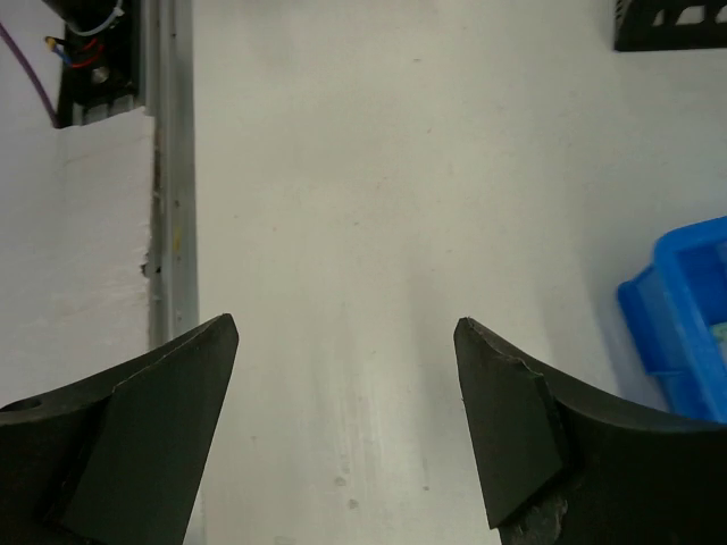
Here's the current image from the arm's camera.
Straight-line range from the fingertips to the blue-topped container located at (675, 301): 147 millimeters.
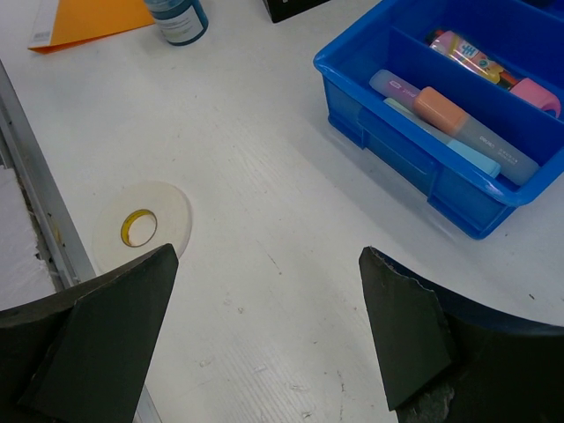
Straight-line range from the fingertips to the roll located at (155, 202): 256 millimeters.
